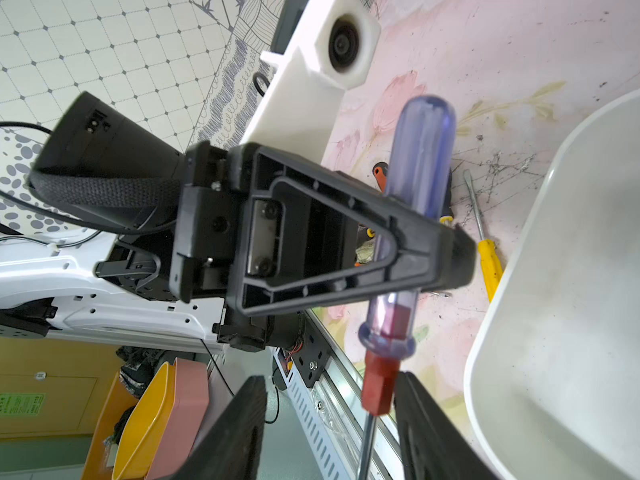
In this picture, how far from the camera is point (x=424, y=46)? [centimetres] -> 44.3 centimetres.
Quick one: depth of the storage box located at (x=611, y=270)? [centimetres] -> 19.5 centimetres.
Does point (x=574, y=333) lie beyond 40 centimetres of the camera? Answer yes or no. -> No.
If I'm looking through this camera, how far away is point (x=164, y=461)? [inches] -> 27.4 inches.
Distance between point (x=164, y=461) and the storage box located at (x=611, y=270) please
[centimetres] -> 93.1 centimetres.
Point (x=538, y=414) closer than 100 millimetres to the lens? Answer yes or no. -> No.
